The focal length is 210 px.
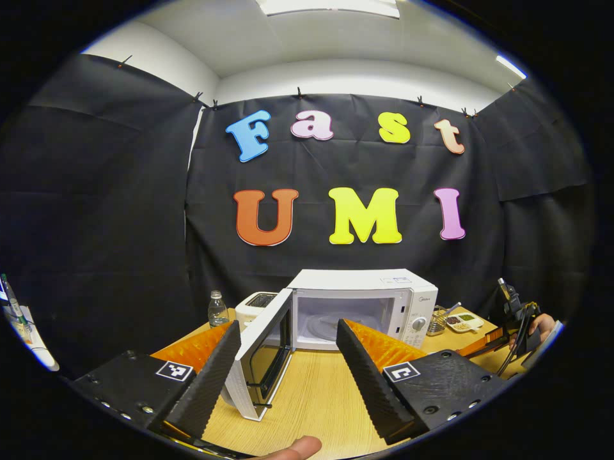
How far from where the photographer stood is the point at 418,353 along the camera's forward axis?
3.17 inches

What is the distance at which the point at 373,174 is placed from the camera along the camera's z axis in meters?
0.907

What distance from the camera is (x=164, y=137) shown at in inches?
27.21

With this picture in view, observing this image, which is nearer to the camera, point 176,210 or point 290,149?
point 176,210

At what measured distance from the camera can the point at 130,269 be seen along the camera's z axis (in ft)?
1.835

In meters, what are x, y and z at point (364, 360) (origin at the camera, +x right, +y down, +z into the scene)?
(0.032, 0.077, 0.084)

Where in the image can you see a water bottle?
(217, 310)

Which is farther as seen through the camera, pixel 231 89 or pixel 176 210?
pixel 231 89

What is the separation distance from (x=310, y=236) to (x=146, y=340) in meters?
0.923

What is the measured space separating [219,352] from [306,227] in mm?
819

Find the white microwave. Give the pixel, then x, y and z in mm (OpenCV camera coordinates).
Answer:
(364, 307), at (163, 243, 514)

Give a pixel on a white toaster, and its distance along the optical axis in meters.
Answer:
(256,305), 0.525 meters

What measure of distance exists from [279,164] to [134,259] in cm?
80.9

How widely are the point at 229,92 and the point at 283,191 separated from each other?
93.2 cm

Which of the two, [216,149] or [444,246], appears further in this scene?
[216,149]

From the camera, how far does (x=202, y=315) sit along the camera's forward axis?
844 mm

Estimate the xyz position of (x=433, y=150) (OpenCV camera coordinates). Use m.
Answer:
(0.678, -0.480, 0.862)

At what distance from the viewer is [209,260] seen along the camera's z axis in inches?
34.47

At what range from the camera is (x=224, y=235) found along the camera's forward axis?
878 mm

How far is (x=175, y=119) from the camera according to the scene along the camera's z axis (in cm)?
73.1
